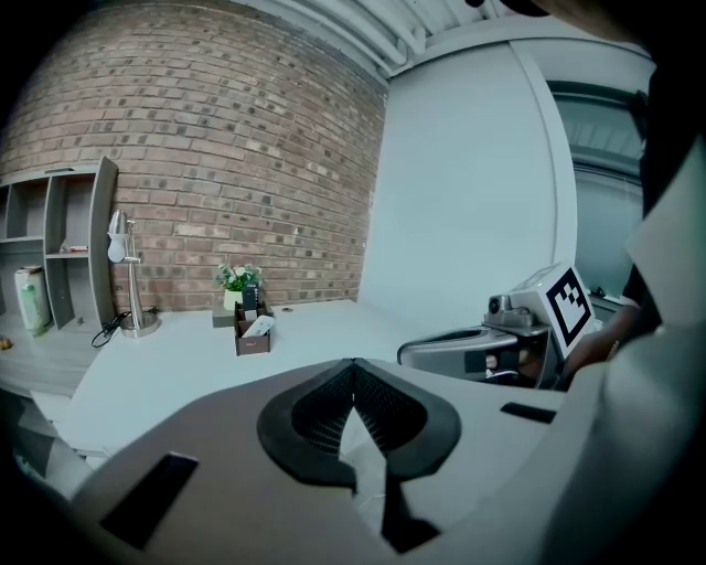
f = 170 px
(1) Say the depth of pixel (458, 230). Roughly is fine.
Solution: 29 in
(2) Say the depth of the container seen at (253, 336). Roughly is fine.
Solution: 17 in
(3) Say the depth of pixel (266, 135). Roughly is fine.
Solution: 23 in
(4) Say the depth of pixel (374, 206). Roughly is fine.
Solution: 44 in
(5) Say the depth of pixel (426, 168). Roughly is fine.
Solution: 33 in
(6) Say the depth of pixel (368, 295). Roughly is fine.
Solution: 46 in
